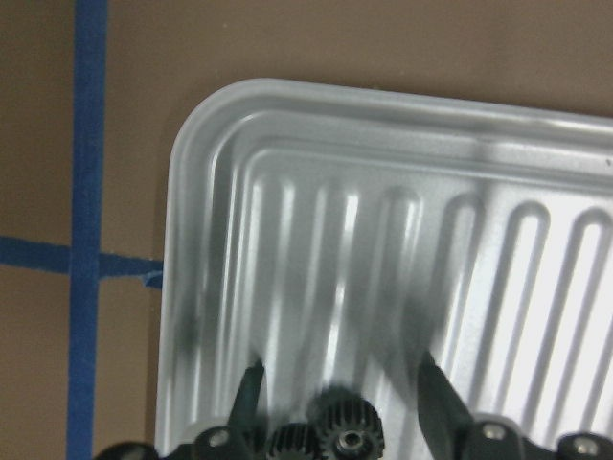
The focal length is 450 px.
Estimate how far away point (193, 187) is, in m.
0.14
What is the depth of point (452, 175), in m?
0.14
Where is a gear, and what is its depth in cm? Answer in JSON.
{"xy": [292, 441], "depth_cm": 14.9}
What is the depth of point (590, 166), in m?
0.14
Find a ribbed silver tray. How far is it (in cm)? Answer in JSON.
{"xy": [354, 230], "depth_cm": 14.4}
